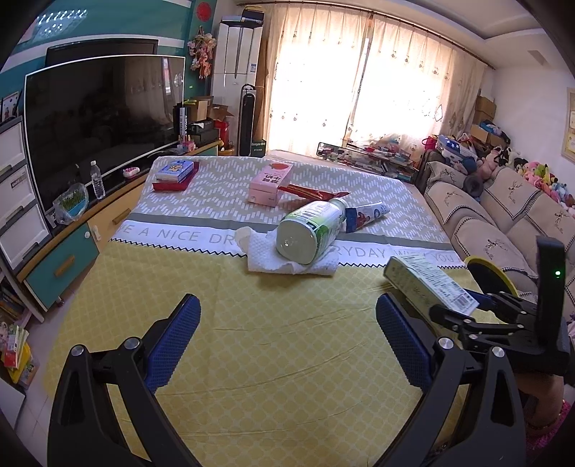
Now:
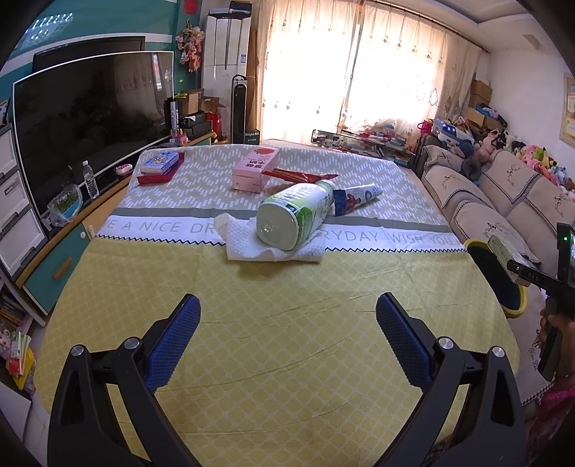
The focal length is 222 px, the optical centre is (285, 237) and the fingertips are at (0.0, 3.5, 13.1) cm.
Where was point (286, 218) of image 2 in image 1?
[306, 234]
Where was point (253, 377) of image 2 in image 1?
[274, 380]
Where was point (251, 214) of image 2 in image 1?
[268, 228]
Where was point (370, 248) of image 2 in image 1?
[378, 264]
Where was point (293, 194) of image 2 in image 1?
[311, 212]
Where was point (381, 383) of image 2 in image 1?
[388, 386]
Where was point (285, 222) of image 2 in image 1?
[305, 238]
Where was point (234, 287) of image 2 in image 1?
[255, 297]
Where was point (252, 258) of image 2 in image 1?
[272, 270]
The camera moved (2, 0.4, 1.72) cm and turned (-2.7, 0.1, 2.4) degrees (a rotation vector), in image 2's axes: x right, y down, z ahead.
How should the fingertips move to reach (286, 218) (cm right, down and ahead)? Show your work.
Match in image 1: (306, 234)
Lens distortion: small
With the camera's turn undone = (306, 234) rotated by (2.7, -0.1, -2.4) degrees = (305, 223)
Parallax in x = 305 - 286 = 19 px
Pixels from centre = 305 - 285 = 20 px
Depth = (focal length * move right - pixels from centre * move ahead) / parallax = (222 * 2 - 20 * 1.72) / 19 = (444 - 34.4) / 19 = 409.6 / 19 = 21.6 cm
Right of the camera = (x - centre x) * depth / focal length = (286 - 285) * 21.6 / 222 = 0.1 cm
Down from the camera = (y - centre y) * depth / focal length = (218 - 237) * 21.6 / 222 = -1.8 cm
Offset = (right, down, depth) - fingertips = (0.1, -1.8, 21.6) - (0.0, 3.5, 13.1) = (0.1, -5.3, 8.5) cm
Would the fingertips close on that exact spot? no
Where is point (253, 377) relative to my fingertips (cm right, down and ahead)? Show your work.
Match in image 1: (274, 380)
Lens distortion: too large to triangulate
Depth by eye ≈ 14.3 cm
Right of the camera ≈ -2.4 cm
Down from the camera ≈ 10.6 cm
Offset = (right, down, depth) - fingertips = (-2.4, 10.6, 14.3) - (0.0, 3.5, 13.1) = (-2.4, 7.1, 1.2) cm
Would the fingertips close on that exact spot? no
